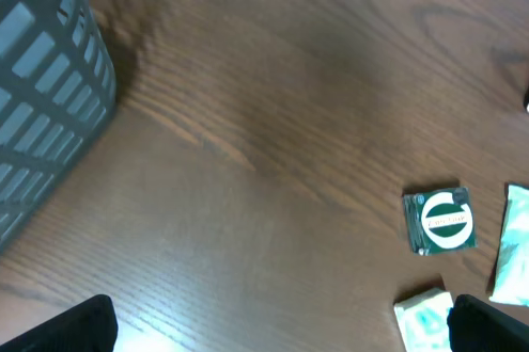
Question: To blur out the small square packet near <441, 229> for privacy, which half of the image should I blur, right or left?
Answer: right

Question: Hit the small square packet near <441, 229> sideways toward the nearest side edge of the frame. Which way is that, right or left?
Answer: right

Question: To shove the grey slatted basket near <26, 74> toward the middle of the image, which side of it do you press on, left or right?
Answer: left

